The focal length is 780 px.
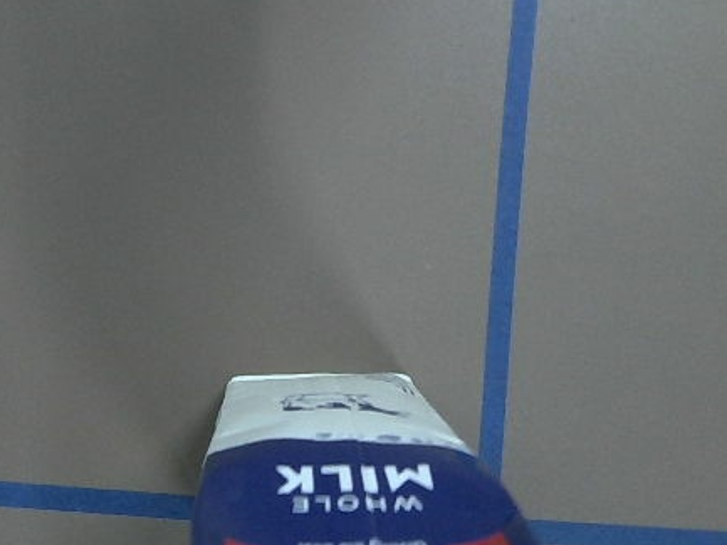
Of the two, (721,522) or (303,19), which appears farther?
(721,522)

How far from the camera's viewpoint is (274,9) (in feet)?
1.027

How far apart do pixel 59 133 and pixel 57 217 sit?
0.110ft

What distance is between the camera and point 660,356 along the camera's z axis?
33.8 cm

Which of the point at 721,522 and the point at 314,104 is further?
the point at 721,522

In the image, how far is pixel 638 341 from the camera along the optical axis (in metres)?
0.336

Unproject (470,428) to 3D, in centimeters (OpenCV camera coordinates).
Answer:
(4.4, 6.5, 32.9)

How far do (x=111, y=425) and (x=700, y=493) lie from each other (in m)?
0.248

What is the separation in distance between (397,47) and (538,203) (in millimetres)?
87

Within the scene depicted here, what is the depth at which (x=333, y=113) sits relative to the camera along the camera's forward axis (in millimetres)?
317

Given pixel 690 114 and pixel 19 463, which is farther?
pixel 690 114

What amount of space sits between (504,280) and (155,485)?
0.165 meters

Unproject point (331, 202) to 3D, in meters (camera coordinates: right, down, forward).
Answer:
(-0.013, -0.029, 0.318)

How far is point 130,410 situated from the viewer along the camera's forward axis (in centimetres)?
31.1

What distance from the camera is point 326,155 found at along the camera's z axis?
0.318 metres

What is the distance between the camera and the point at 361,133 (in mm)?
319

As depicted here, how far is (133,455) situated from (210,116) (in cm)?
14.0

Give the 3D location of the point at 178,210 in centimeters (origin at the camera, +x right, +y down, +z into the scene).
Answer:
(-7.4, -2.5, 31.1)

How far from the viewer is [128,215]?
309 mm

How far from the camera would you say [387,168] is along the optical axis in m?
0.321

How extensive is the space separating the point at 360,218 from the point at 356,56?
6.7 centimetres
